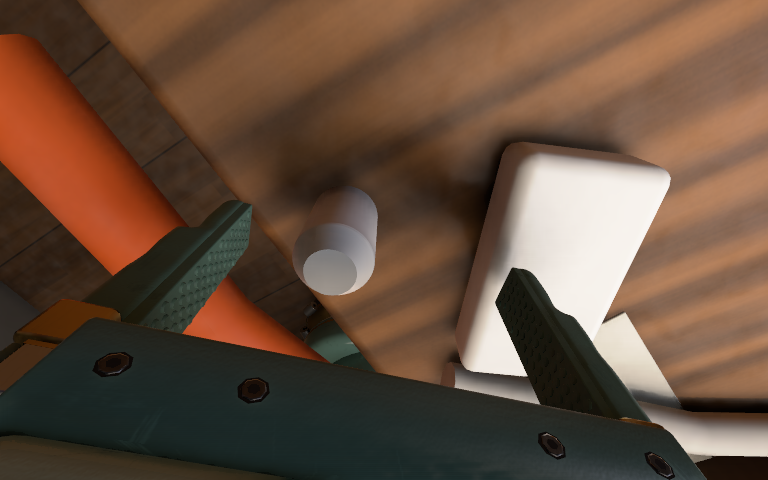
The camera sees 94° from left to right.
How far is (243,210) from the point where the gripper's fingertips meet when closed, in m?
0.058

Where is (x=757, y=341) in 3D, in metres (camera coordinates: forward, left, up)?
(0.237, -0.249, -0.068)

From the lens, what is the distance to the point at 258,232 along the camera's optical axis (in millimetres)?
1002

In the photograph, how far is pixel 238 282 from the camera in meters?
1.078

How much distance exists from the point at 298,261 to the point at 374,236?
0.123ft

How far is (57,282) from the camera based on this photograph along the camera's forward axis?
1.082m

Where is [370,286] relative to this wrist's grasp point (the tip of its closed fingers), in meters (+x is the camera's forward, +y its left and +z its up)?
(0.068, 0.007, -0.022)

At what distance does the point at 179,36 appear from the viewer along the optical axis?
0.161 metres

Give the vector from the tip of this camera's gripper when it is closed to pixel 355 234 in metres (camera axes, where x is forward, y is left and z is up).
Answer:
(-0.005, 0.011, 0.009)

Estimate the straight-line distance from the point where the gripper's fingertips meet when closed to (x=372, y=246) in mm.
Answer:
6

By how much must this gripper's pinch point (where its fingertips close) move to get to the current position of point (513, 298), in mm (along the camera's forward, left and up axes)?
(-8, -54, -17)

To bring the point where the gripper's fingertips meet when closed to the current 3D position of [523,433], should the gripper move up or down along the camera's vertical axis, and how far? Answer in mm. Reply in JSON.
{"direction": "down", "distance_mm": 26}

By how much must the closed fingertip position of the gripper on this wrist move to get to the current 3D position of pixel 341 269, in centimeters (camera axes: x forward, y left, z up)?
(-0.8, 1.6, -0.5)

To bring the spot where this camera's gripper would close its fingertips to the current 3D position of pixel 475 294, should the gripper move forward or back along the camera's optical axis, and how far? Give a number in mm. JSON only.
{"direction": "forward", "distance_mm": 42}

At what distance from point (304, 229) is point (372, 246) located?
0.098 feet

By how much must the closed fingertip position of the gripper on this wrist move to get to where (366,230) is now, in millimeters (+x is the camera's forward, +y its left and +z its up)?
(4, 7, 11)

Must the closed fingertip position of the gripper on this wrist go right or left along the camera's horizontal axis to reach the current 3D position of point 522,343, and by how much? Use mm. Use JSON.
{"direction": "right", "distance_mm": 52}

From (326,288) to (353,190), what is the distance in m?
0.060

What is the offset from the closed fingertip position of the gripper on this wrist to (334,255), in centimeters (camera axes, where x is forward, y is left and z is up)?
(-1.1, 1.9, 0.1)

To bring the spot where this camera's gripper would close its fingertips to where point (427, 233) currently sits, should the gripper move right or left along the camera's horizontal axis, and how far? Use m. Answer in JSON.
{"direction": "right", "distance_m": 0.026}
